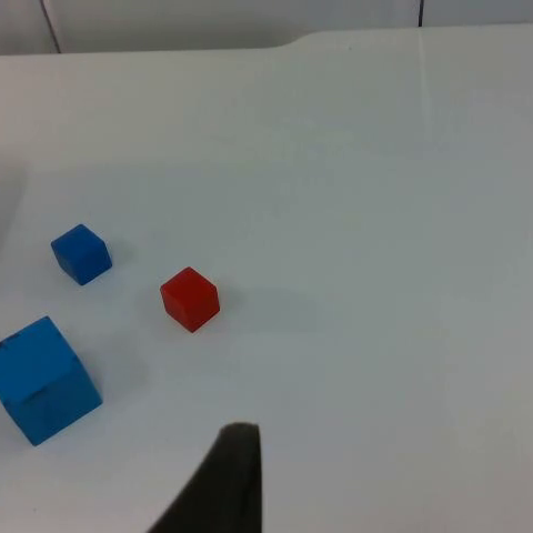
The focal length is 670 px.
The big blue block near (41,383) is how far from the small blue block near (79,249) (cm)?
About 13.0 cm.
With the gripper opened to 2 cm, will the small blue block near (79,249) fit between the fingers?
No.
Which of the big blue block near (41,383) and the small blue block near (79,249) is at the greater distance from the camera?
The small blue block.
